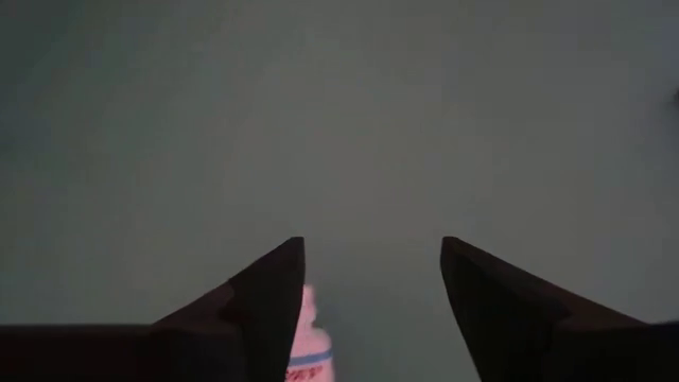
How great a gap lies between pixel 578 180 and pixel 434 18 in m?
0.144

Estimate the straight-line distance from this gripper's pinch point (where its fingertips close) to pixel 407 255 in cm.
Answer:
9.0

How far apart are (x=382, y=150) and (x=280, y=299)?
0.473 ft

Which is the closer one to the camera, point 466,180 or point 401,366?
point 401,366

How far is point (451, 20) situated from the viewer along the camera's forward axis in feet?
0.778

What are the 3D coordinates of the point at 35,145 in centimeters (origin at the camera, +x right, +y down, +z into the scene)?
(-17.2, -2.7, 19.0)

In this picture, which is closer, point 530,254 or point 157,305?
point 157,305

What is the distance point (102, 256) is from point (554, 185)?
0.264 m

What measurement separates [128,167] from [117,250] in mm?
47

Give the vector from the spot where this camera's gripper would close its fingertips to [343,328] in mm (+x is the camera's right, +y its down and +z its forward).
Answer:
(-10, 52, 71)

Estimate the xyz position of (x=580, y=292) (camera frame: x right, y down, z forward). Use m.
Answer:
(0.138, 0.057, 0.198)

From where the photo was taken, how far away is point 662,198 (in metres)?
0.217

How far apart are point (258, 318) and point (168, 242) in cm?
14.1

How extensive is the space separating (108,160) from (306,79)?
0.124 m

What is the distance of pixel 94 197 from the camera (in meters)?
0.186

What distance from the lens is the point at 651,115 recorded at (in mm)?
232

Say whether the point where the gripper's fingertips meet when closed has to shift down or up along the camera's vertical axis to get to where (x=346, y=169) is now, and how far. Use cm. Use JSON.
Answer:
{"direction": "up", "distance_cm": 3.4}

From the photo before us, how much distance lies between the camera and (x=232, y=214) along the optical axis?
191 millimetres

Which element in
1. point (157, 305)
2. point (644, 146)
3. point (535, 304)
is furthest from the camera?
point (644, 146)

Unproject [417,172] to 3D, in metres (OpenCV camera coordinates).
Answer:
(0.045, -0.013, 0.207)

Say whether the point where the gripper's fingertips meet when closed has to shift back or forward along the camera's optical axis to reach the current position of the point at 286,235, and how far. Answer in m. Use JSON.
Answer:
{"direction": "forward", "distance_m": 0.081}

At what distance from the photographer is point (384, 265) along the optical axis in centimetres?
19.1

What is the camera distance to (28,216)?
18.0 centimetres

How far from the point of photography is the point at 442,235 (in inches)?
7.82

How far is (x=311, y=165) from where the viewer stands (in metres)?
0.202

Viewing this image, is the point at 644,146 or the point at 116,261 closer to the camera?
the point at 116,261

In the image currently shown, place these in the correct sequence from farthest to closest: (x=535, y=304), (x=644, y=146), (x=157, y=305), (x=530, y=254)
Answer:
(x=644, y=146) > (x=530, y=254) > (x=157, y=305) > (x=535, y=304)
